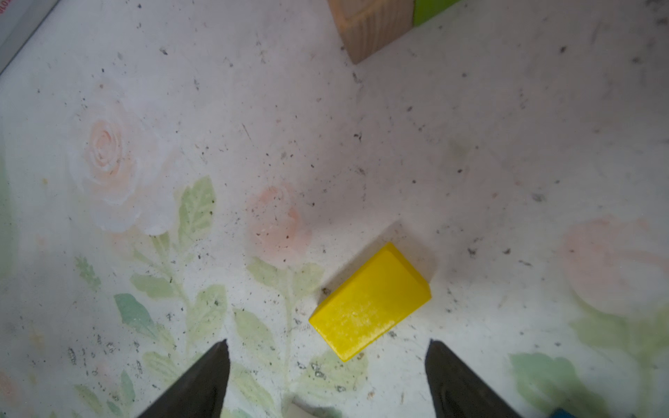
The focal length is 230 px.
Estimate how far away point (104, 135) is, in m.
0.17
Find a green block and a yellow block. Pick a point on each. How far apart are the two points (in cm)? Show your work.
Green block: at (421, 13), depth ≈ 9.7 cm
Yellow block: at (386, 289), depth ≈ 11.4 cm
Offset across the image ≈ 11.2 cm
Depth offset = 11.4 − 9.7 = 1.7 cm
Distance = √(offset across the image² + depth offset²) = √(11.2² + 1.7²) = 11.3 cm
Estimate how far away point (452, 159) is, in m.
0.11
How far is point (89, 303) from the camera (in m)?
0.22
